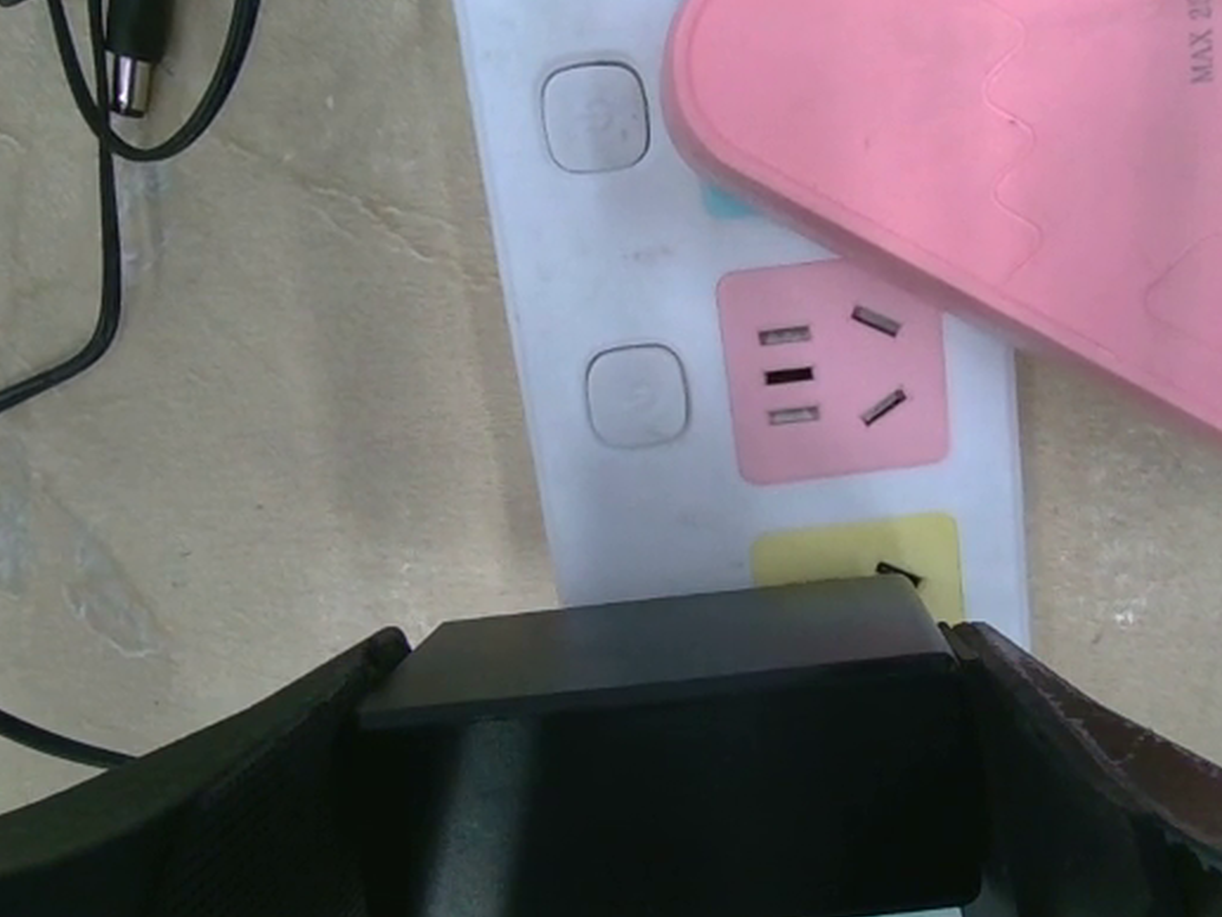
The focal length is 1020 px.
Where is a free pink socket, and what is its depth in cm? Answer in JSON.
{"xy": [828, 372], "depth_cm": 15.8}
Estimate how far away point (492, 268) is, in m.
0.18
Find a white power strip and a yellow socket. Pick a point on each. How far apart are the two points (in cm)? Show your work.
White power strip: at (637, 502), depth ≈ 16.3 cm
Yellow socket: at (871, 554), depth ≈ 16.5 cm
Difference in the image plane ≈ 3.9 cm
Depth difference = 16.5 − 16.3 = 0.2 cm
Straight-line distance = √(difference in the image plane² + depth difference²) = √(3.9² + 0.2²) = 3.9 cm
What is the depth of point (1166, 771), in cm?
8.7
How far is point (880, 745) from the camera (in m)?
0.11
